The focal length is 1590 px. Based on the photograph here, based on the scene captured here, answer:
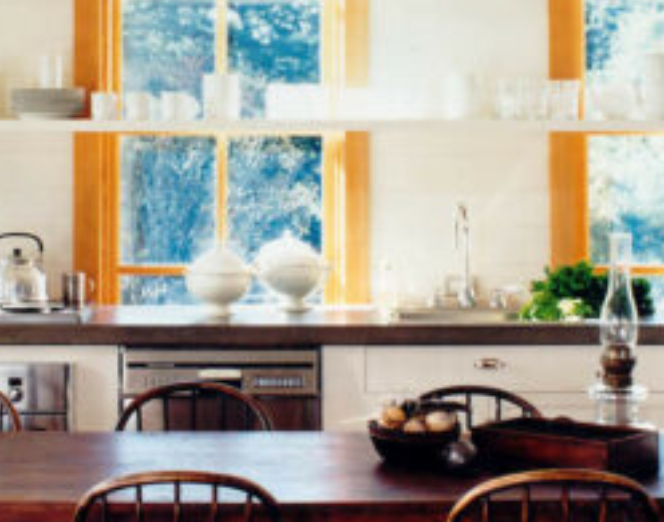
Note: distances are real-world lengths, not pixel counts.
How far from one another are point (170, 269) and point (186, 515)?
2.73m

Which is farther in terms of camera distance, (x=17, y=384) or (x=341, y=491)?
(x=17, y=384)

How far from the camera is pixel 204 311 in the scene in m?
5.50

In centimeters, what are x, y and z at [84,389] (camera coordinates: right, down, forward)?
(-80, 41, 507)

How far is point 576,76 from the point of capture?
5.94 metres

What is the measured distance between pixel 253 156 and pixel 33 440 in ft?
7.19

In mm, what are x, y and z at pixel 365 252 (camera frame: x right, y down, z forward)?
(120, -29, 5831)

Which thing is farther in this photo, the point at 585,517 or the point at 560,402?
the point at 560,402

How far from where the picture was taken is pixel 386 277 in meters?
5.70

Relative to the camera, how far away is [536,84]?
5.65 meters

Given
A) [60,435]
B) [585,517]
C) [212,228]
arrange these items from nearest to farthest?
1. [585,517]
2. [60,435]
3. [212,228]

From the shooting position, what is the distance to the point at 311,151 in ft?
19.5

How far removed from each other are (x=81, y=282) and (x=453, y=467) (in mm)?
2339

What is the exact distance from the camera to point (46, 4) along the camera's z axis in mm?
5775

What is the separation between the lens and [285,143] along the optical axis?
5942 mm

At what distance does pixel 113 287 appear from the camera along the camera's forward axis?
5826 millimetres

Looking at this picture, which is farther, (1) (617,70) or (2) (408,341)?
(1) (617,70)

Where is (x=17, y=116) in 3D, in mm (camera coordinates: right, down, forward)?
(-1115, -513, 5587)

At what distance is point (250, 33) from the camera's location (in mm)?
5940

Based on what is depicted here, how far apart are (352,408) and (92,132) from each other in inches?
57.8

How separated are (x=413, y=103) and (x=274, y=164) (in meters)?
0.56

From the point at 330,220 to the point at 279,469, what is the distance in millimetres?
2461

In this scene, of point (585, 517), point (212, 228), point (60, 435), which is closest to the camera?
point (585, 517)
